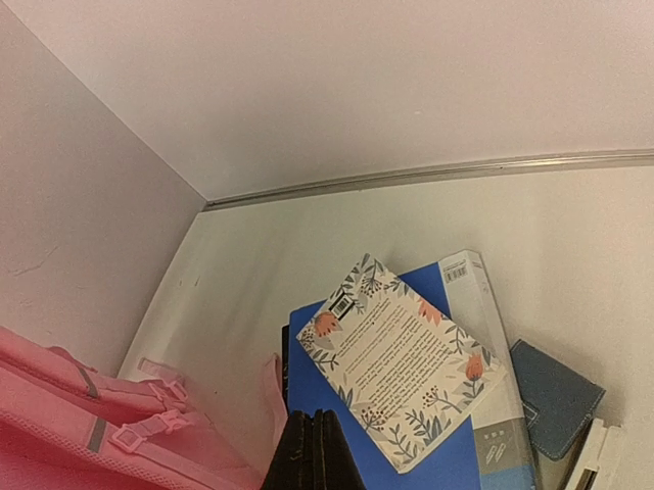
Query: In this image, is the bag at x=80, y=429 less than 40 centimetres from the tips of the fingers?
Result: Yes
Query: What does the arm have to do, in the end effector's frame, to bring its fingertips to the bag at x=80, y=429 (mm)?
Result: Left 208 millimetres, then down 155 millimetres, then forward 71 millimetres
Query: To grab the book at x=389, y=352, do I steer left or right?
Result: Right
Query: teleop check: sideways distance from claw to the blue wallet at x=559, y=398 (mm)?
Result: Right 210 millimetres
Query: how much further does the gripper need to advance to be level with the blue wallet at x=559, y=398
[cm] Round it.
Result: Roughly 9 centimetres
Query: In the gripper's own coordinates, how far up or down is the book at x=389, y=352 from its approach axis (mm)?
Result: Down 147 millimetres
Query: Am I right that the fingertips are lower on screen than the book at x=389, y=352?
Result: Yes
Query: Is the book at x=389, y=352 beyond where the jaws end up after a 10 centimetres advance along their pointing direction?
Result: Yes
